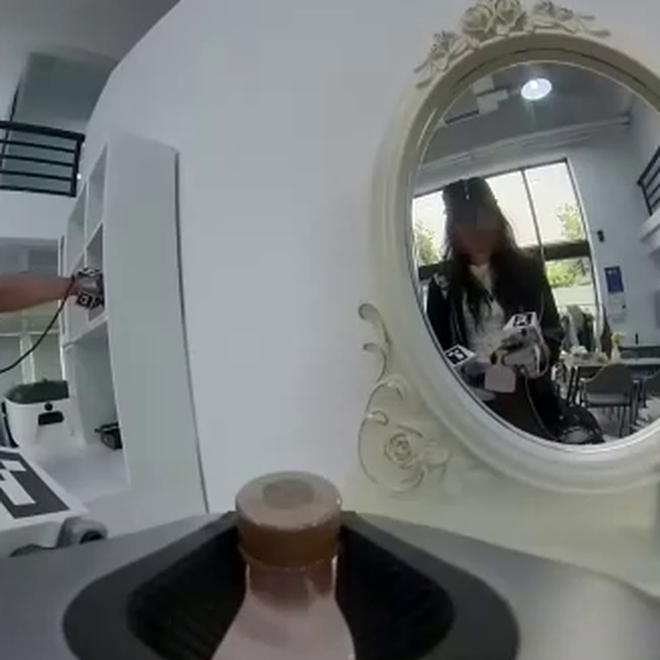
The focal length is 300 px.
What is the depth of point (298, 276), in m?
0.58
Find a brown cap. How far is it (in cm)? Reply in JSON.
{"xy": [288, 512], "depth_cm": 7.4}
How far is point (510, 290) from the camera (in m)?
0.36
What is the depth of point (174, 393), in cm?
92.7
